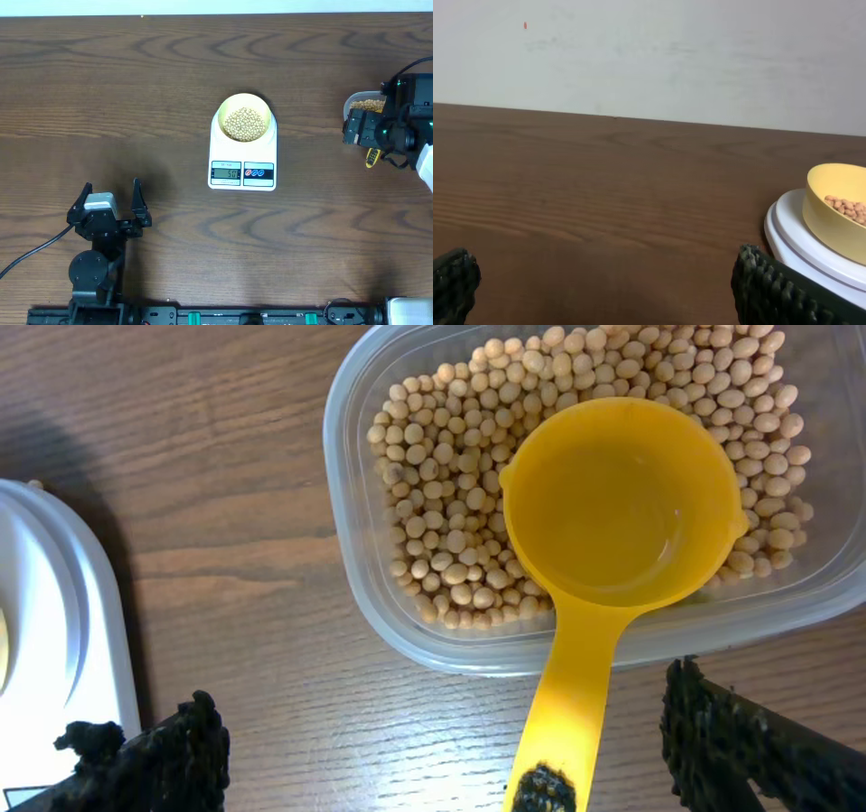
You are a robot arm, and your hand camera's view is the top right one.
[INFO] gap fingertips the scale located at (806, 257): 27.6 cm
